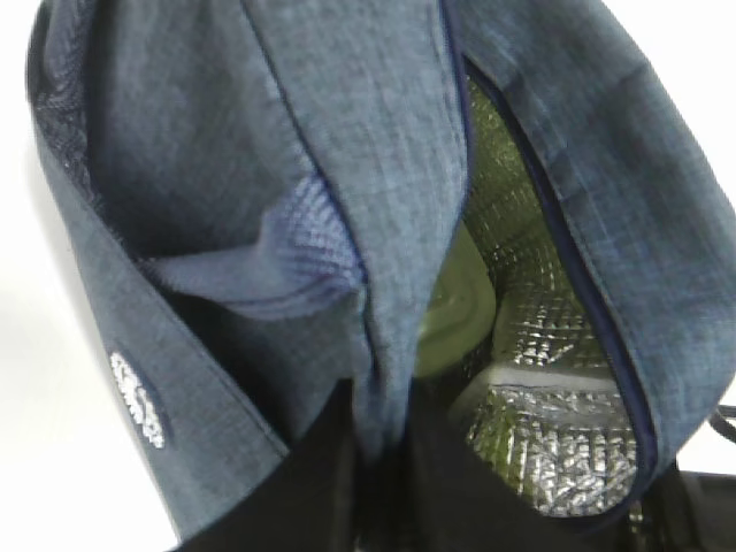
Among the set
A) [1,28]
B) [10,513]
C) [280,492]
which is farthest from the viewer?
[1,28]

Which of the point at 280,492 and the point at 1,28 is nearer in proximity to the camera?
the point at 280,492

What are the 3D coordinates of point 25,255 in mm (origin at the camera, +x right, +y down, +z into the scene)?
(-167, 0, 279)

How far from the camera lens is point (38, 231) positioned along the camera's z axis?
285 millimetres

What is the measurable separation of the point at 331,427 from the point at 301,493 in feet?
0.06

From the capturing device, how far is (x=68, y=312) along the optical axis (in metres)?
0.28

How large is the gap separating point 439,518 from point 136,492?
23.2 centimetres

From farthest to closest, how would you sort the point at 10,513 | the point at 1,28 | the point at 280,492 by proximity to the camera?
the point at 1,28, the point at 10,513, the point at 280,492

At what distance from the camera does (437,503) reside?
0.07m

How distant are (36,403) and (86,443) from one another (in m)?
0.03

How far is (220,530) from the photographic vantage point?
0.209 feet

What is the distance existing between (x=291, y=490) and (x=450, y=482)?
2.2 cm

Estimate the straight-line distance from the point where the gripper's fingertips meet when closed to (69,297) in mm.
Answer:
217

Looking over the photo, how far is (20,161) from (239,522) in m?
0.29

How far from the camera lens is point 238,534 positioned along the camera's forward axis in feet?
0.21

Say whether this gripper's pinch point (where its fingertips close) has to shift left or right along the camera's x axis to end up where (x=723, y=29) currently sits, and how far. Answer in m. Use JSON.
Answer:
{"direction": "right", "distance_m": 0.351}

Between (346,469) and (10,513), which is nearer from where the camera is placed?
(346,469)

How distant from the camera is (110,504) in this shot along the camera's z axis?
0.25m

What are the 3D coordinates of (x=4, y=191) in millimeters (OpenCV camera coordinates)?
(-182, -32, 286)

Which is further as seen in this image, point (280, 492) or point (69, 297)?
point (69, 297)

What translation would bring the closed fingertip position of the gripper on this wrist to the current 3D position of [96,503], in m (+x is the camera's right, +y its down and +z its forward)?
(-0.122, 0.073, 0.130)

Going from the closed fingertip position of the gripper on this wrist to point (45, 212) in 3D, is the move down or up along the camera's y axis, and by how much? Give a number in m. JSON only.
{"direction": "up", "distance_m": 0.058}

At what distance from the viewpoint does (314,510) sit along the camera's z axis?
0.228 ft

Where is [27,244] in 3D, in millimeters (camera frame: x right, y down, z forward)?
(-167, -6, 281)

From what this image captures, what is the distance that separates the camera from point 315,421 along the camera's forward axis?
9.8 cm

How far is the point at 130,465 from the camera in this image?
0.26 meters
